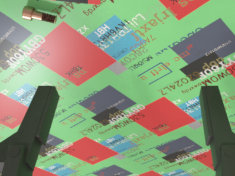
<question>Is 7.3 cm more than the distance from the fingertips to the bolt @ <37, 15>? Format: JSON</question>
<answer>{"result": false}</answer>
